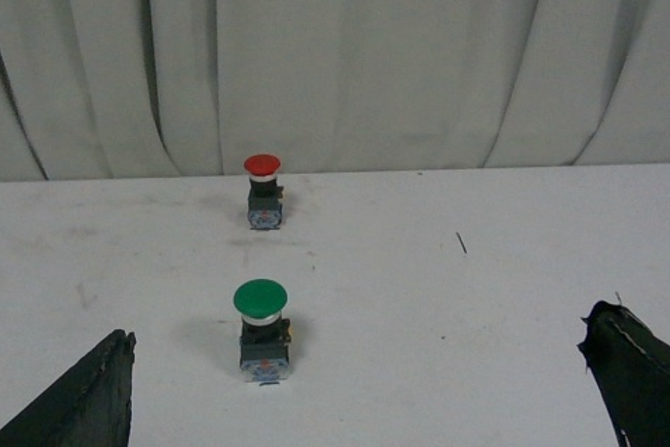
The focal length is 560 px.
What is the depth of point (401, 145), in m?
0.682
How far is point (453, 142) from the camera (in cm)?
68.0
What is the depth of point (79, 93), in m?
0.630
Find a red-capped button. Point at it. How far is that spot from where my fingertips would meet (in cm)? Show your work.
Where the fingertips would meet: pixel (337, 332), depth ≈ 10.0 cm
Red-capped button: pixel (262, 164), depth ≈ 57.5 cm
Forward = object depth - fingertip depth = 57.5 - 10.0 = 47.5 cm
Right of the fingertips ≈ -4.0 cm
Down from the fingertips ≈ -6.6 cm
Total distance = sqrt(forward^2 + right^2 + down^2) = sqrt(47.5^2 + (-4.0)^2 + (-6.6)^2) = 48.1 cm
